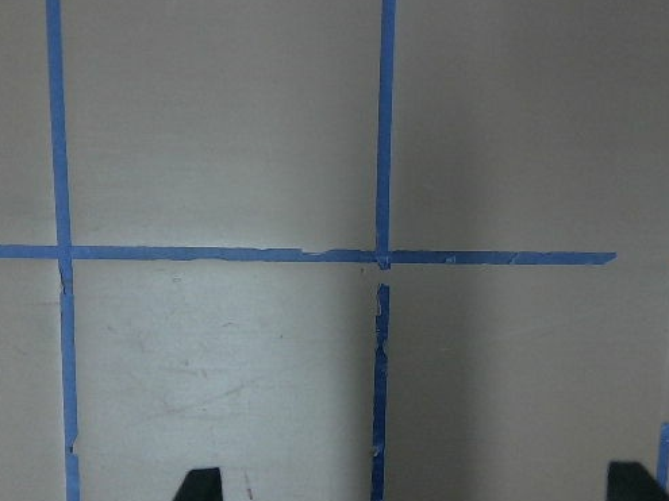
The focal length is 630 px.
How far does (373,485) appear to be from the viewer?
51.4cm

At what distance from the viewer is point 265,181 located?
48.1 cm

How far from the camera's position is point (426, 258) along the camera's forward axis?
0.491 m

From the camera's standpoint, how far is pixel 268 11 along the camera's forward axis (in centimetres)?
46.5

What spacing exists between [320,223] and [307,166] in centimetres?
4.5

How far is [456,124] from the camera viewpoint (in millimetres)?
478

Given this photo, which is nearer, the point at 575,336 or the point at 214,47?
the point at 214,47

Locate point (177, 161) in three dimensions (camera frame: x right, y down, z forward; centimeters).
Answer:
(-11.8, -6.7, 47.8)

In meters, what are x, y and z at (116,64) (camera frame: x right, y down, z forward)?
(-0.160, -0.138, 0.469)

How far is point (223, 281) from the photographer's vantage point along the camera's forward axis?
0.490 meters

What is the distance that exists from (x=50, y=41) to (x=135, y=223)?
14.5 centimetres

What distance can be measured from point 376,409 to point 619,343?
207 mm

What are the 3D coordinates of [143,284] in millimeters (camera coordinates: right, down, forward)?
(-147, 26, 489)

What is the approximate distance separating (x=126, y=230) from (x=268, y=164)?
11.9cm

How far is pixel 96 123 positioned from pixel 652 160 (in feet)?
1.408

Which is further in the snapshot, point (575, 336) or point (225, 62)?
point (575, 336)

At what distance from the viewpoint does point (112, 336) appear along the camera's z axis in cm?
49.4

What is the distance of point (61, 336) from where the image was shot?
0.494 metres

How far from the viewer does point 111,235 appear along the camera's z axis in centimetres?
48.4

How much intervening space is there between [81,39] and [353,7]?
20.1 cm
